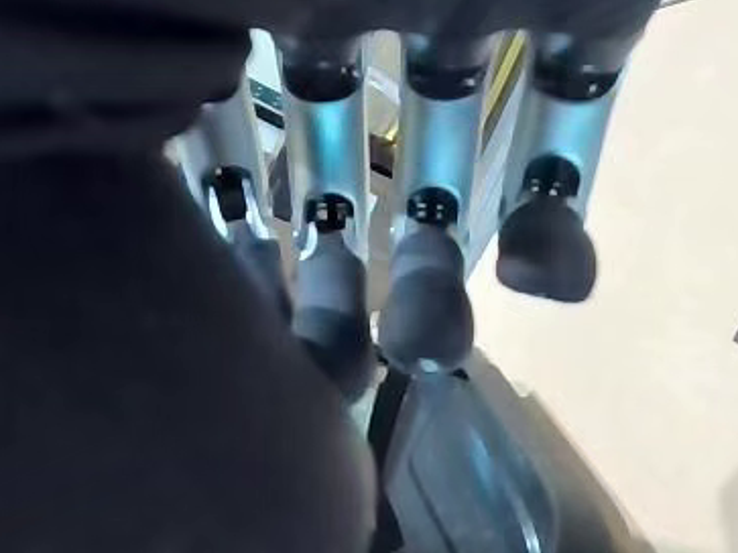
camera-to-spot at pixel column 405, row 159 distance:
115 mm
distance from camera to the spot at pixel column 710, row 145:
329 mm
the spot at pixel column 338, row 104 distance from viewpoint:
110 mm
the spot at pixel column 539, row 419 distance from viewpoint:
351 mm
